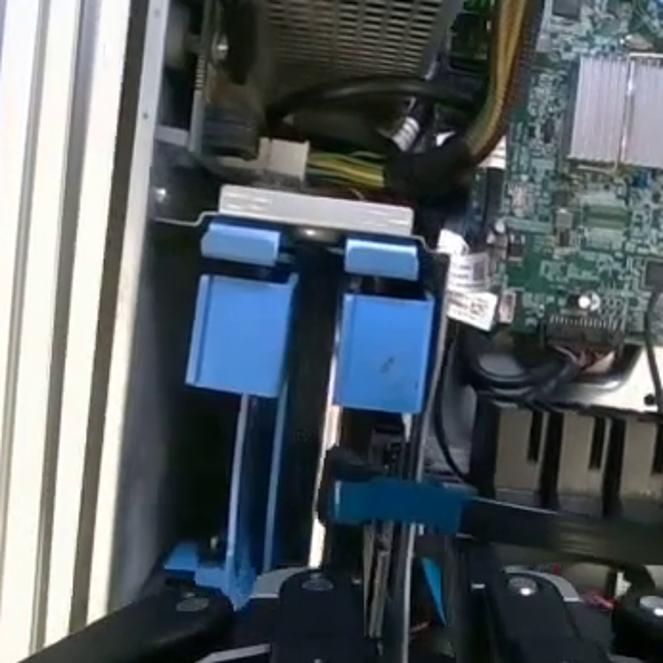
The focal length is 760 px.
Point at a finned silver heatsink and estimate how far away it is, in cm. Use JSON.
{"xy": [627, 96], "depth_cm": 30.3}
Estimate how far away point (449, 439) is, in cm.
31.7
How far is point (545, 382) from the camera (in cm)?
30.3
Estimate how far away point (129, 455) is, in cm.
16.7
